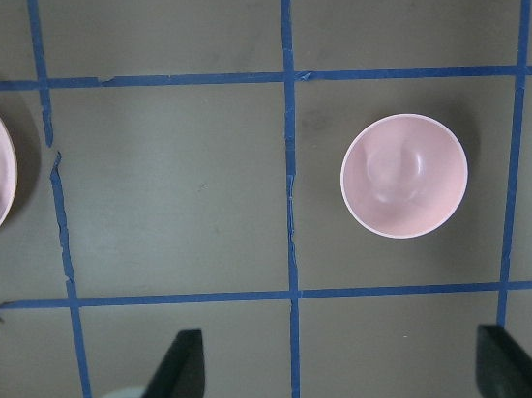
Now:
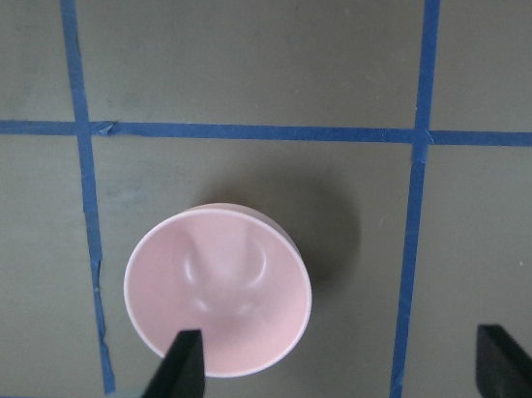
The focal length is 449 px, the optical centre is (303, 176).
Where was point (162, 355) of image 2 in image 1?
[363, 225]
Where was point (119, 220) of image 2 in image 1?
[309, 143]
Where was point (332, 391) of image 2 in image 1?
[458, 268]
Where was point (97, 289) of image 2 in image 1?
[290, 197]
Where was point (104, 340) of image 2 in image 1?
[292, 239]
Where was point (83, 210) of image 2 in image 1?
[284, 137]
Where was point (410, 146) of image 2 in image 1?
[514, 77]
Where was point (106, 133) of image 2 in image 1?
[306, 79]
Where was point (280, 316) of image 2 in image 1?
[434, 200]
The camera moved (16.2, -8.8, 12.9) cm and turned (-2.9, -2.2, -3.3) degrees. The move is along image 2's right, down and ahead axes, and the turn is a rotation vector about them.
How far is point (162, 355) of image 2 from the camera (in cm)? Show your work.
Same point in image 1: (363, 225)
Lens distortion: small
Without the rotation = (363, 225) rotated by (2.9, 2.2, 3.3) degrees = (378, 206)
Shift in x = 378 - 162 = 216 px
Pixels from centre = 378 - 303 = 75 px
Depth = (focal length * move right - pixels from centre * move ahead) / shift = (449 * 16.2 - 75 * 12.9) / 216 = (7273.8 - 967.5) / 216 = 6306.3 / 216 = 29.2 cm
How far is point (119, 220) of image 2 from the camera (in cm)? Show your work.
Same point in image 1: (309, 143)
Lens distortion: small
Without the rotation = (309, 143) rotated by (2.9, 2.2, 3.3) degrees = (329, 121)
Shift in x = 329 - 119 = 210 px
Pixels from centre = 329 - 303 = 26 px
Depth = (focal length * move right - pixels from centre * move ahead) / shift = (449 * 16.2 - 26 * 12.9) / 210 = (7273.8 - 335.4) / 210 = 6938.4 / 210 = 33.0 cm
